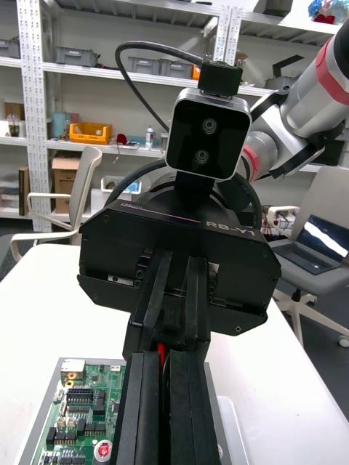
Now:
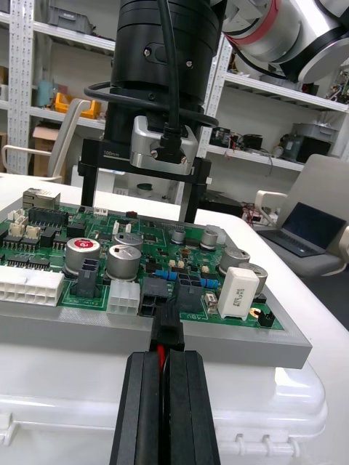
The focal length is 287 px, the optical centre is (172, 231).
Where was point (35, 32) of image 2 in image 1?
[44, 71]
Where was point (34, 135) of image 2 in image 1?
[53, 166]
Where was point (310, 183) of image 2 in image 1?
[322, 195]
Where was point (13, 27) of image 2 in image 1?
[25, 70]
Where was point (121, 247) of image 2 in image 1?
hidden
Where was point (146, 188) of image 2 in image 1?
hidden
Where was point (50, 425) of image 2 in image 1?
out of view
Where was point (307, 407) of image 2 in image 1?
out of view
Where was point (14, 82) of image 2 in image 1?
[30, 120]
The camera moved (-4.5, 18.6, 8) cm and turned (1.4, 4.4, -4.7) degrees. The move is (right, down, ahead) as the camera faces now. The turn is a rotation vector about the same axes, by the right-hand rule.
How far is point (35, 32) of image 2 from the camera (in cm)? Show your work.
Match in image 1: (44, 71)
Lens distortion: too large to triangulate
Depth by eye ≈ 208.6 cm
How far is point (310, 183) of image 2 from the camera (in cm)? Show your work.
Match in image 1: (322, 195)
Lens distortion: small
With the camera's turn undone = (322, 195) rotated by (-1.4, -4.4, 4.7) degrees = (297, 214)
Parallax in y = 214 − 183 = 31 px
Pixels from centre = 214 − 231 = -17 px
Depth = (focal length × move down − pixels from centre × move ahead) ÷ parallax = (287 × 18.6 − (-17) × 8) ÷ 31 = (5338.2 − (-136)) ÷ 31 = 5474.2 ÷ 31 = 176.6 cm
